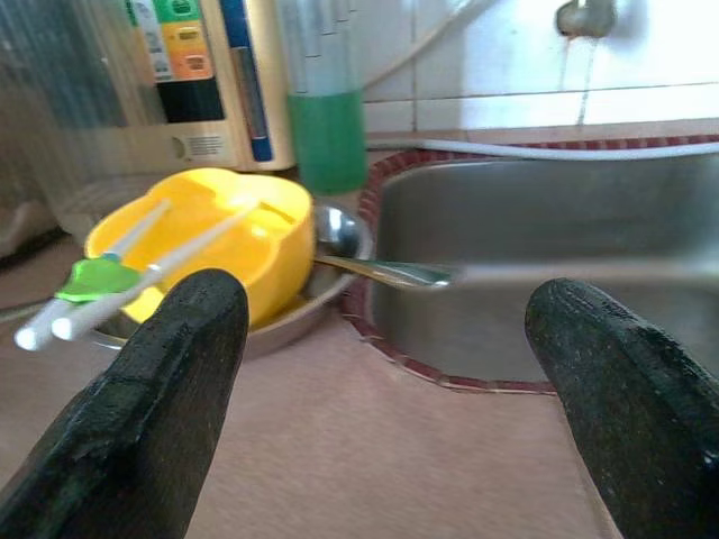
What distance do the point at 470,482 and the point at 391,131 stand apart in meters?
0.444

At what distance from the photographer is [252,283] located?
7.09 inches

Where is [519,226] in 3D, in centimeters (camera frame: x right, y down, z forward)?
(17.1, -4.8, 48.9)

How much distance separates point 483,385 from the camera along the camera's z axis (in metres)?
0.194

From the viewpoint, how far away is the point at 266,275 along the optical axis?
0.621 feet

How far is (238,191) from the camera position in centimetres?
26.9

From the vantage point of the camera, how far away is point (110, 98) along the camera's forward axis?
313mm

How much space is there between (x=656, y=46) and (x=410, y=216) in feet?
1.034

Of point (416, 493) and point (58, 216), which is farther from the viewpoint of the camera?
point (58, 216)

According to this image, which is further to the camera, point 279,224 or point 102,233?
point 279,224

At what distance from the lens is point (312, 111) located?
0.349 m

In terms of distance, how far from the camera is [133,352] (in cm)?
6.9

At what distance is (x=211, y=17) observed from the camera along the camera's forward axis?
0.327m

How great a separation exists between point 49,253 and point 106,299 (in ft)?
0.745

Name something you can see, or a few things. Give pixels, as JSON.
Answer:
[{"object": "metal dish", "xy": [327, 286]}]

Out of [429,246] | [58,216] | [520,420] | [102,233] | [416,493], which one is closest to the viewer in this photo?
[416,493]

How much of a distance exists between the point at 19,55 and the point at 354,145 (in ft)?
0.744

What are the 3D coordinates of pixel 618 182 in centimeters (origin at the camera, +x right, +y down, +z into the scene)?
(26.0, -8.9, 45.5)
